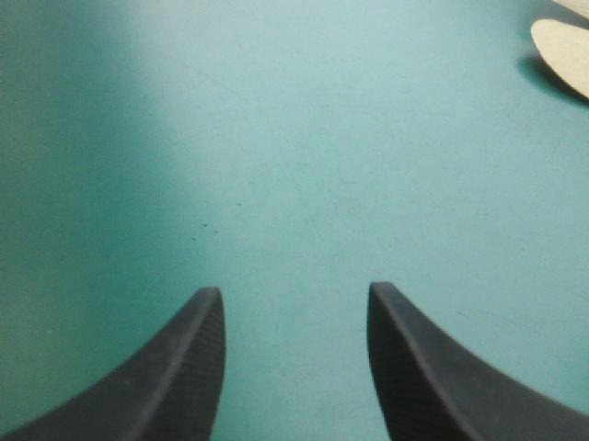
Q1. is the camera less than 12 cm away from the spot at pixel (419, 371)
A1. Yes

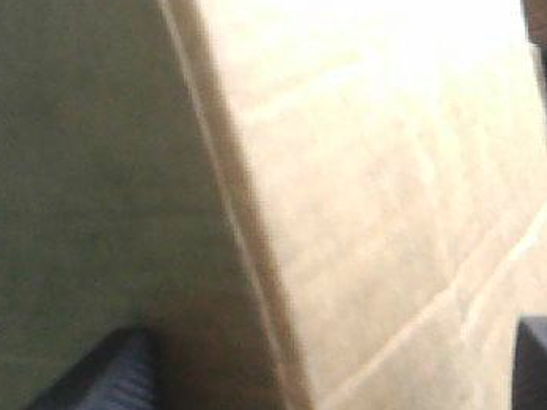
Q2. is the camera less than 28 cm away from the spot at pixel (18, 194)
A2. Yes

